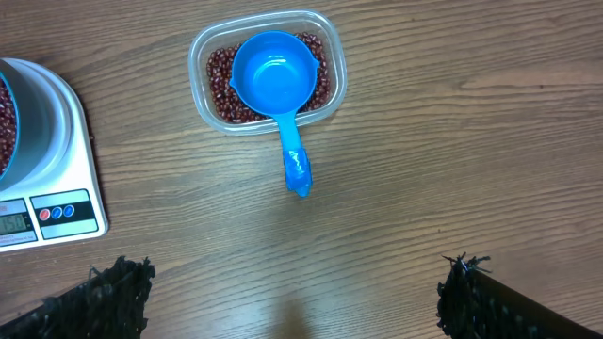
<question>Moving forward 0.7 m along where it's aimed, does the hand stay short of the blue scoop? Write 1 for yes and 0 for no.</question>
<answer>0</answer>
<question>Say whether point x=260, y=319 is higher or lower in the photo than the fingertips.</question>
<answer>In the photo, point x=260, y=319 appears lower than the fingertips.</answer>
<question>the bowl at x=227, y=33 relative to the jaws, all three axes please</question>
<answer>The fingertips need to go 0.076 m left, 0.067 m up and 0.275 m forward.</answer>
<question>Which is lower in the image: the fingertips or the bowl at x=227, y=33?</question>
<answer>In the image, the fingertips appear lower than the bowl at x=227, y=33.</answer>
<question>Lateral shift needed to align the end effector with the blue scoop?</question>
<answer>Close to 0.029 m left.</answer>
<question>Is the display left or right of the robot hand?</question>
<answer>Left, that's it.</answer>
